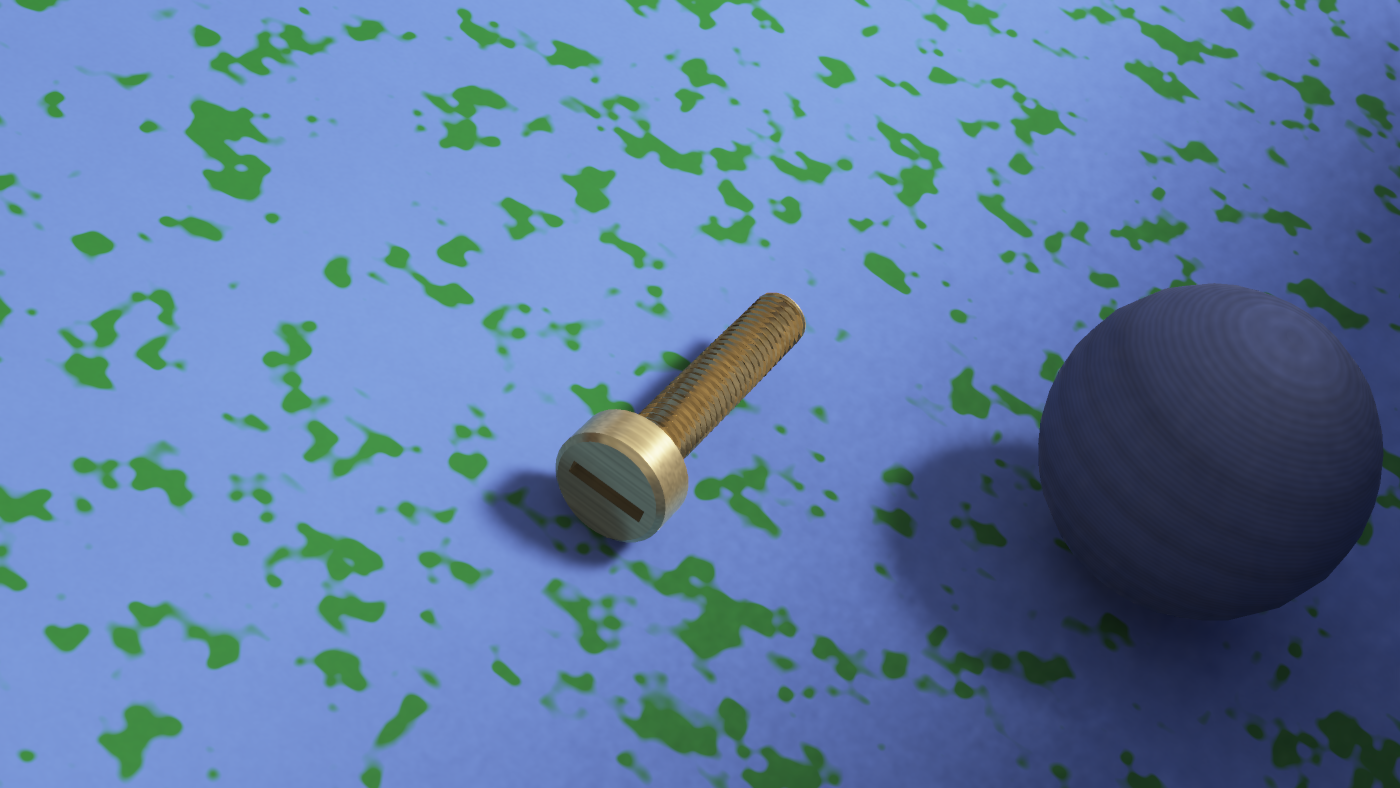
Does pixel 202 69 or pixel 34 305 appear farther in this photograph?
pixel 202 69

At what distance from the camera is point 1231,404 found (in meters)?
0.270

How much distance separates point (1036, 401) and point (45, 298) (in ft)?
0.443

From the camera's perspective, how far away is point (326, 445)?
0.269m

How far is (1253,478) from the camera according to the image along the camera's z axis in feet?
0.884

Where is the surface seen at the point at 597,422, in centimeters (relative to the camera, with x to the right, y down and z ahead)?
(-1.2, 0.3, 26.8)

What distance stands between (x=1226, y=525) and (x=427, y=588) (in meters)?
0.095

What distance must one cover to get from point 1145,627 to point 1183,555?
0.025 metres

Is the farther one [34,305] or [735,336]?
[735,336]

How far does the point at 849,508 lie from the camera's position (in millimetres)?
292

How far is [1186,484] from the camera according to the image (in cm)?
27.1

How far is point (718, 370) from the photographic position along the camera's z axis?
0.284 metres

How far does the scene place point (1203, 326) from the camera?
276 millimetres

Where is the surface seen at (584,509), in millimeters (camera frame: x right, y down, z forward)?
(-14, 14, 272)

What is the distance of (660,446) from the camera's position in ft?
0.874
